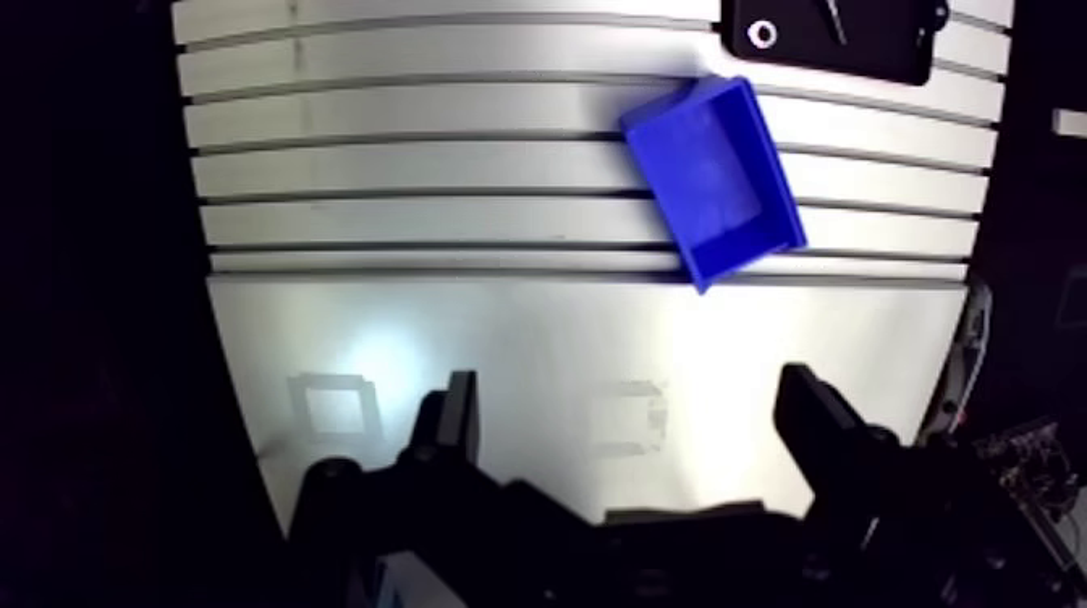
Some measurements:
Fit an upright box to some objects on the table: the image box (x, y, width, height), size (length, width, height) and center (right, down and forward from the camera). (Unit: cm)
blue plastic bin: [621, 78, 186, 215]; [17.0, 10.3, 7.3]; [14.1, -10.0, 48.6] cm

